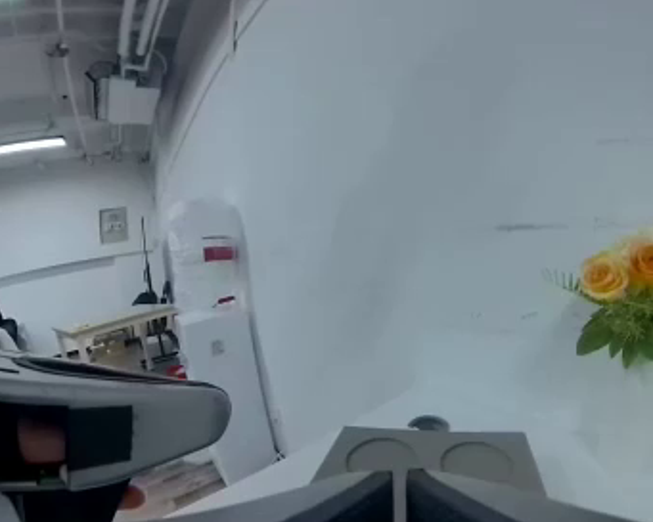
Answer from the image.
Question: Depth to the point at (190,440), please.
1. 5.0 cm
2. 10.6 cm
3. 2.4 cm
4. 1.1 cm
Answer: 2

Question: Give me the depth of the point at (259,457).
1. 121.4 cm
2. 80.7 cm
Answer: 1

Question: Guess how far the point at (202,282) is from the lens.
1. 256.9 cm
2. 119.5 cm
3. 552.0 cm
Answer: 2

Question: From where this photo was taken, how far away is the point at (150,350)?
1. 571.1 cm
2. 198.6 cm
3. 336.8 cm
4. 968.4 cm
Answer: 3

Question: I want the depth gap: how far behind the point at (590,412) is the point at (177,144)?
1. 225.3 cm
2. 109.9 cm
Answer: 1

Question: Between the point at (177,144) and the point at (259,457), how far is it?
1. 251.7 cm
2. 140.6 cm
Answer: 1

Question: Estimate depth: the point at (606,402).
1. 23.6 cm
2. 40.7 cm
Answer: 1

Question: Please compute the straight-line distance between the point at (202,282) and the point at (190,440).
1. 117.8 cm
2. 240.4 cm
3. 168.3 cm
Answer: 1

